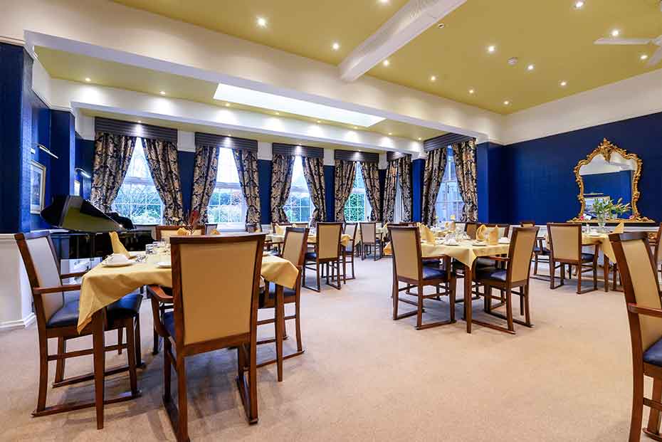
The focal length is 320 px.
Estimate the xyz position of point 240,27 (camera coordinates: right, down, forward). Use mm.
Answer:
(-1230, -2624, 4344)

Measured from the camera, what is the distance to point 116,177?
720cm

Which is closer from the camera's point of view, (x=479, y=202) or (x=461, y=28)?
(x=461, y=28)

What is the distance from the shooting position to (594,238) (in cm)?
475

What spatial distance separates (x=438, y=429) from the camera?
1.66m

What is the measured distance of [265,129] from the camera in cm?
754

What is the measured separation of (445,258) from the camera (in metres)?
3.48

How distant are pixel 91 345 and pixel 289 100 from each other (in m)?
5.71

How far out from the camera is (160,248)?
294 cm

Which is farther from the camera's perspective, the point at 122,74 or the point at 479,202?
the point at 479,202

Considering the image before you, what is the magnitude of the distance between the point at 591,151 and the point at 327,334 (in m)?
7.12

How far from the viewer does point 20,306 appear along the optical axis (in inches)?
132

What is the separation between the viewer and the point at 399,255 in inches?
134

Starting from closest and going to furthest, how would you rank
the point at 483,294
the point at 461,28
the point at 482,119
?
the point at 483,294 → the point at 461,28 → the point at 482,119

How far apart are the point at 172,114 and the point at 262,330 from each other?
5160 millimetres

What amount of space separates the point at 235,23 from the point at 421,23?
2.39m

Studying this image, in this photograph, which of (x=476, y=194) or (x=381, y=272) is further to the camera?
(x=476, y=194)

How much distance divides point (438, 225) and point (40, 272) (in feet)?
25.2

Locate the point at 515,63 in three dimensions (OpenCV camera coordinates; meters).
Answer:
(3.12, -2.66, 5.43)

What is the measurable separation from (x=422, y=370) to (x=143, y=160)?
7972 millimetres

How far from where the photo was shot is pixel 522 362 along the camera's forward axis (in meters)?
2.42

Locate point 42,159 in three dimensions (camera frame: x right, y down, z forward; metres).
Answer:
(-4.34, -0.93, 4.82)

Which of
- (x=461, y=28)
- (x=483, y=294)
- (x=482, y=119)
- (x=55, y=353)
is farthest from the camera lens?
(x=482, y=119)
